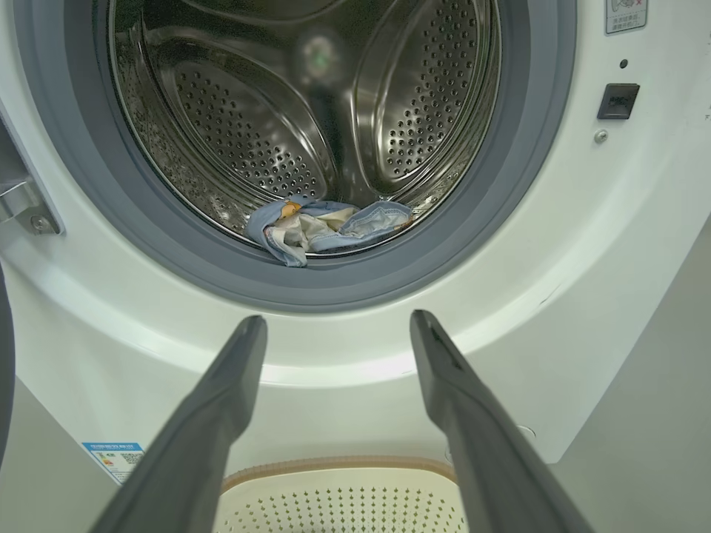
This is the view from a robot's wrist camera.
Does point (111,105) or point (654,506) sit farther from the camera? Use a full sentence.
Answer:
Of the two, point (111,105) and point (654,506), the farther is point (654,506).
point (508,212) vs point (81,22), which is further away
Use a full sentence.
Answer:
From the camera's viewpoint, the farther of point (508,212) and point (81,22) is point (508,212).
I wonder if point (9,249) is further away from the camera than point (626,416).
Answer:
No.
Range to point (390,236)? [centimeters] Use a full sentence.
Answer:
Point (390,236) sits 33.6 centimeters from the camera.
